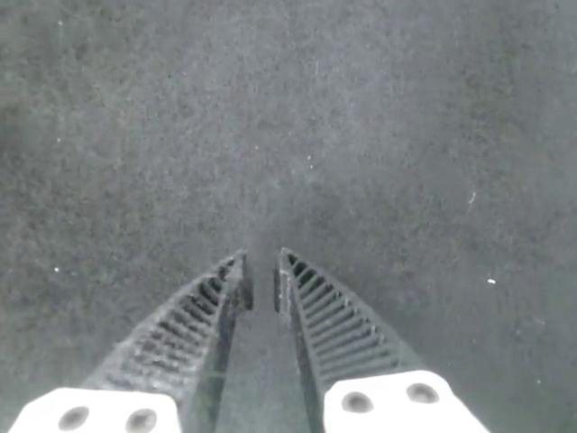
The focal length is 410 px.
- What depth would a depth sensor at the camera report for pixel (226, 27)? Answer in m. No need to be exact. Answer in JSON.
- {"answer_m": 0.15}
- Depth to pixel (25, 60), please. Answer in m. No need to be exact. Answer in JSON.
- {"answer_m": 0.14}
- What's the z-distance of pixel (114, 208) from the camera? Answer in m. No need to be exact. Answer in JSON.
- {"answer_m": 0.14}
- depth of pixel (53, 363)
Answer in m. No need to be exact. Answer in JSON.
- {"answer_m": 0.14}
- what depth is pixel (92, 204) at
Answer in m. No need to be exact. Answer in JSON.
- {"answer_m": 0.14}
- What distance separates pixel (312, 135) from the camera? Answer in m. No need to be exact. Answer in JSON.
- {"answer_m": 0.15}
